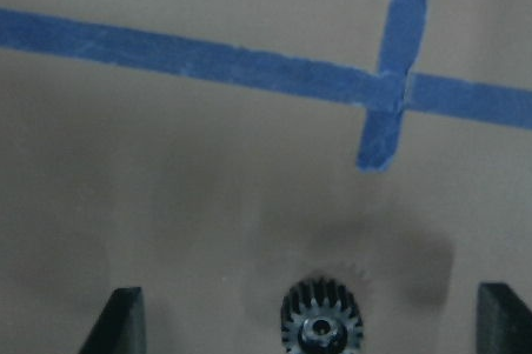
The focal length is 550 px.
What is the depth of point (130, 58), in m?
0.140
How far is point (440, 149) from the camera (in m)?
0.144
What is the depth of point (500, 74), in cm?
13.9
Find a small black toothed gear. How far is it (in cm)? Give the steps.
Position in the image: (323, 322)
Opposite edges: (281, 324), (363, 324)
Apparent span = 363 - 281 = 82 px
True span: about 2.2 cm
Depth = focal length * true span / apparent span = 550 * 2.2 / 82 = 14.8 cm
